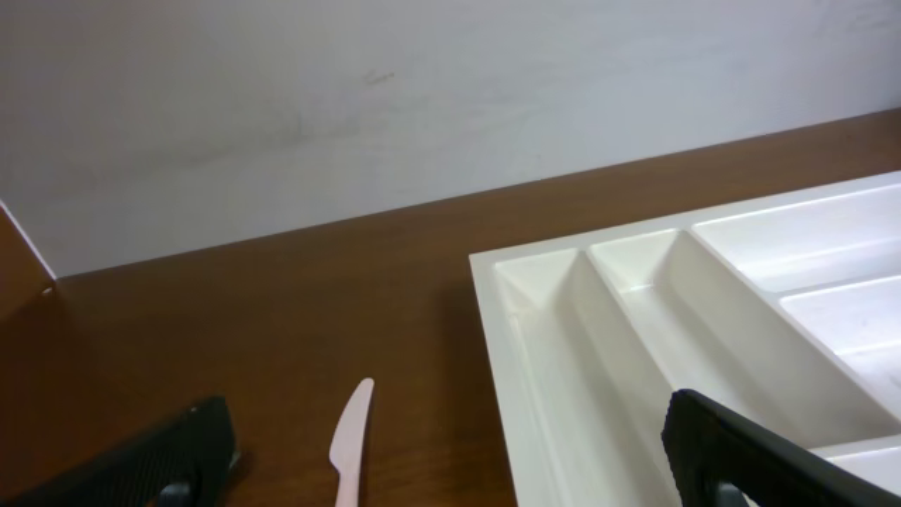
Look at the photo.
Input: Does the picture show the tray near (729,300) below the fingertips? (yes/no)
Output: No.
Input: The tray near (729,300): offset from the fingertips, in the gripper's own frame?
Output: 19.2 centimetres right, 9.4 centimetres down and 19.6 centimetres forward.
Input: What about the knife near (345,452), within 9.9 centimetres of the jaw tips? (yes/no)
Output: No.
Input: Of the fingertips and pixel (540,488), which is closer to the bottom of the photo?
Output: Pixel (540,488).
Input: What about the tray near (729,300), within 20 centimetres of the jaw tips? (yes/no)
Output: No.
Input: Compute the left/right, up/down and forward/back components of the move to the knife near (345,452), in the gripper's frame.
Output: 6.9 centimetres left, 17.6 centimetres down and 14.0 centimetres forward.
